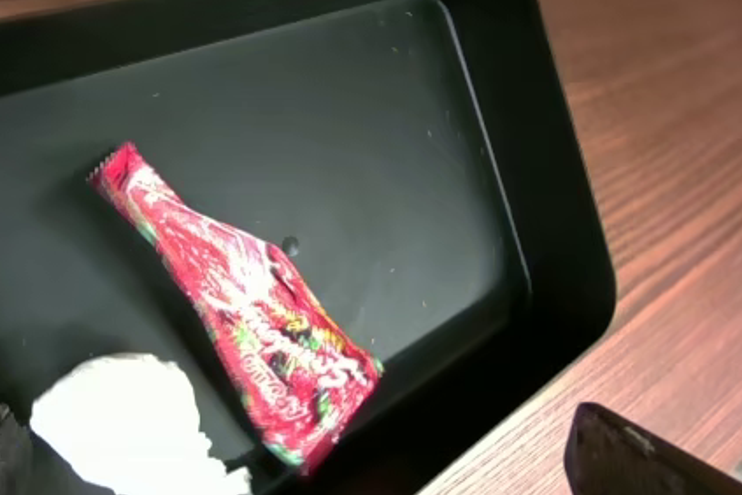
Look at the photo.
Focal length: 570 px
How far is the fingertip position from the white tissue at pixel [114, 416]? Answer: 3.6 inches
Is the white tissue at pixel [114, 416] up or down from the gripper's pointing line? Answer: down
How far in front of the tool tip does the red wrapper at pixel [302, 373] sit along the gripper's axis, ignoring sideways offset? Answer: 3.5 inches
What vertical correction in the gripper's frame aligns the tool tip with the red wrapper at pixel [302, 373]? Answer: 2.4 inches down
